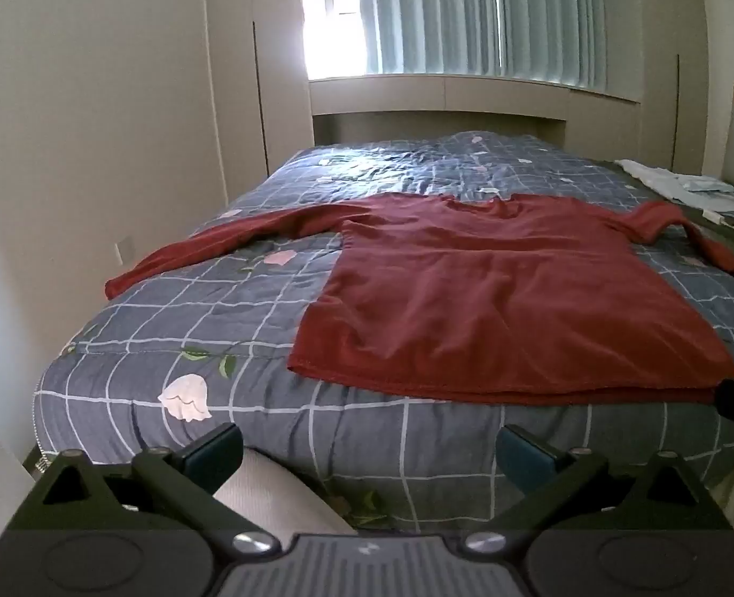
Need depth of the point at (303, 249) from the camera.
52.9 cm
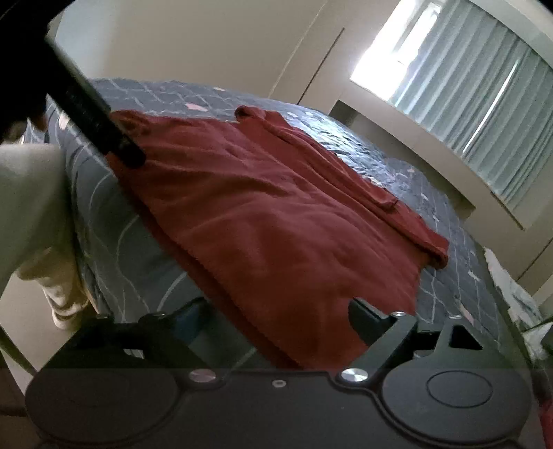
Need depth of the point at (398, 89) from the camera.
195.6 cm
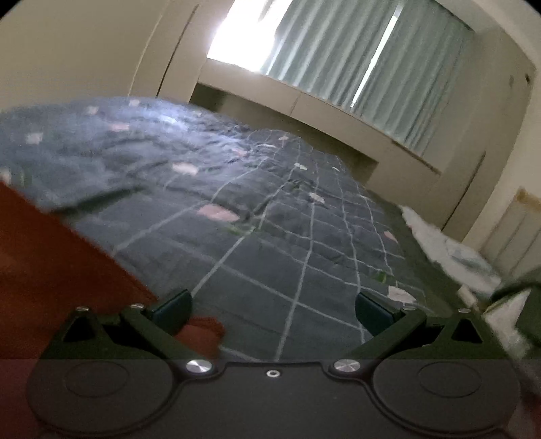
Need depth of the point at (440, 116) from the camera.
169.0 cm
